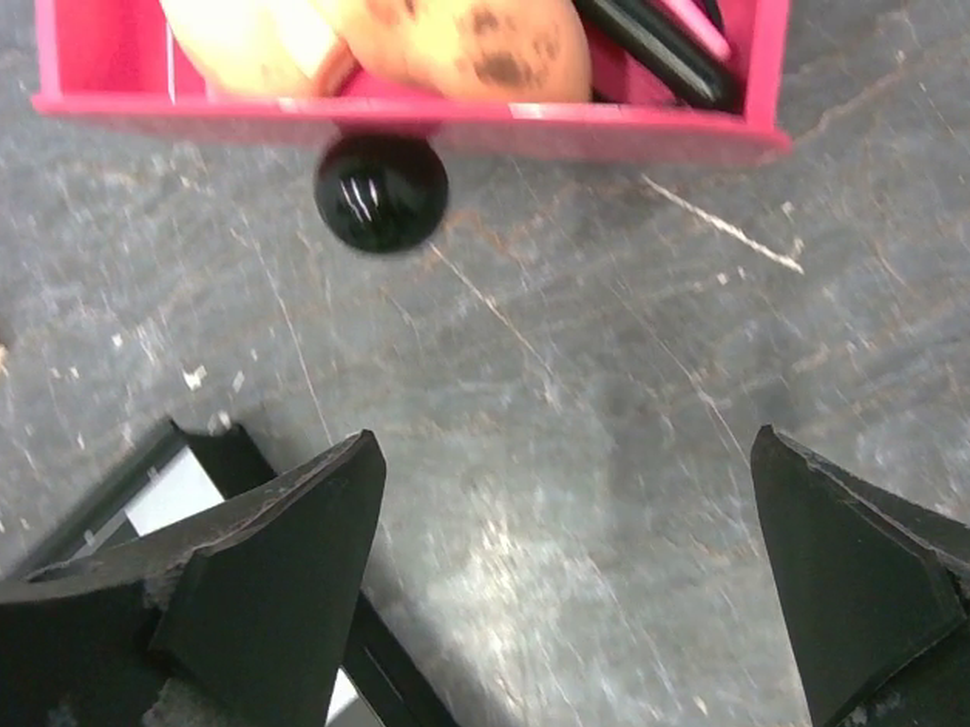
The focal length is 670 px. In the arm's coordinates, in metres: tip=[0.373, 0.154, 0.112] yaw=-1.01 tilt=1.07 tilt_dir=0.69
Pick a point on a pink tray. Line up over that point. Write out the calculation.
Pink tray: at (119, 77)
Where the gripper would land: (628, 461)
Error right in the image ≈ -0.109 m
Error up in the image ≈ 0.091 m
Image right, in the arm's axes = (cos(yaw), sin(yaw)) = (cos(-1.01), sin(-1.01)) = (0.532, -0.847)
Image up, in the arm's axes = (-sin(yaw), cos(yaw)) = (0.847, 0.532)
Move = error right * image right + error up * image up = -0.109 * (0.532, -0.847) + 0.091 * (0.847, 0.532) = (0.019, 0.141) m
Target = tip + move = (0.373, 0.154) + (0.019, 0.141) = (0.392, 0.295) m
Distance to move = sqrt(0.019^2 + 0.141^2) = 0.142 m
Lined up to begin with (within 0.02 m)? 0.142 >= 0.02, so no
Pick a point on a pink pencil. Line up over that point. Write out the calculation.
Pink pencil: at (714, 42)
Where the gripper would land: (628, 461)
Error right in the image ≈ 0.036 m
Error up in the image ≈ 0.081 m
Image right, in the arm's axes = (cos(yaw), sin(yaw)) = (cos(-1.01), sin(-1.01)) = (0.532, -0.847)
Image up, in the arm's axes = (-sin(yaw), cos(yaw)) = (0.847, 0.532)
Move = error right * image right + error up * image up = 0.036 * (0.532, -0.847) + 0.081 * (0.847, 0.532) = (0.088, 0.013) m
Target = tip + move = (0.373, 0.154) + (0.088, 0.013) = (0.461, 0.167) m
Distance to move = sqrt(0.088^2 + 0.013^2) = 0.089 m
Lined up to begin with (within 0.02 m)? 0.089 >= 0.02, so no
